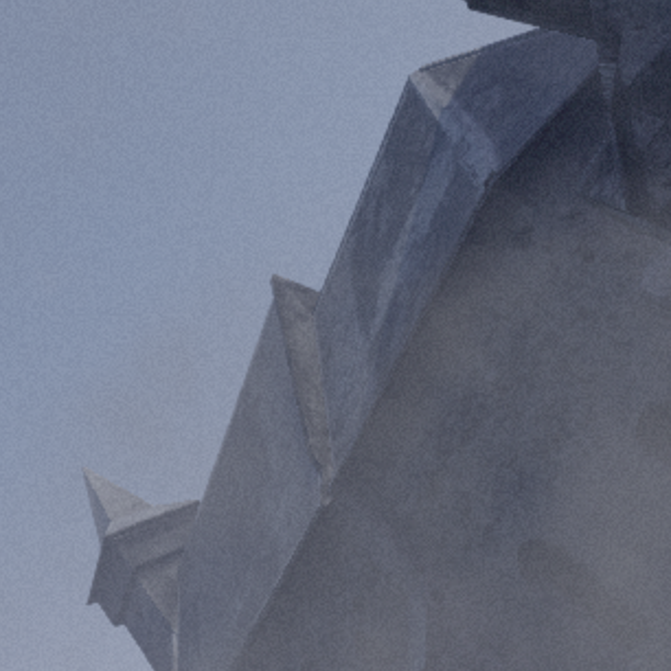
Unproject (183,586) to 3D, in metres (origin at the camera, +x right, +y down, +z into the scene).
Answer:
(-5.51, 9.06, 23.81)

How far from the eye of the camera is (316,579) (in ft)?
45.7

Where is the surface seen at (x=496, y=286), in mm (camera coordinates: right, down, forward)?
(2195, -632, 10802)

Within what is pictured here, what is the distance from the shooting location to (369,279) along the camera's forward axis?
14453 millimetres

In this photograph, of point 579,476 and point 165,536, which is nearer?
point 579,476

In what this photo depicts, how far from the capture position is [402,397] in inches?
481

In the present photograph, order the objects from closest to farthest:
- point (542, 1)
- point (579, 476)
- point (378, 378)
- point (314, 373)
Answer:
1. point (542, 1)
2. point (579, 476)
3. point (378, 378)
4. point (314, 373)

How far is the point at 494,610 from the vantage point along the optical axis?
464 inches

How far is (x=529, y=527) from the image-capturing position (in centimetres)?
1112

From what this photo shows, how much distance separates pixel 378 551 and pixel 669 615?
15.0 ft

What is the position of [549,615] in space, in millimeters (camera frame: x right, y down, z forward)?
(3188, 4367, 11160)

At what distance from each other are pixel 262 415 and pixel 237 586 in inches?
175

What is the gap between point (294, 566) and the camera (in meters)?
13.9

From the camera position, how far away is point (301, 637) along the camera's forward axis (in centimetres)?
1459

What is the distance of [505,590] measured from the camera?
38.0 feet

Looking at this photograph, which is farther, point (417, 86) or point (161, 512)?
point (161, 512)

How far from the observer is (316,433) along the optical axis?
14.3 m

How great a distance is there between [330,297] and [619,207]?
1081 centimetres

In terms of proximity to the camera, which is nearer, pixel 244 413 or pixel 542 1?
pixel 542 1

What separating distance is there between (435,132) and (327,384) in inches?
213

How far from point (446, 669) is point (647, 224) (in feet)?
24.4

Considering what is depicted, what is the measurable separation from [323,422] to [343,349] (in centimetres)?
157

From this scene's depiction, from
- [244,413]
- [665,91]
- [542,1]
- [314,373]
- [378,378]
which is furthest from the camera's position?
[244,413]
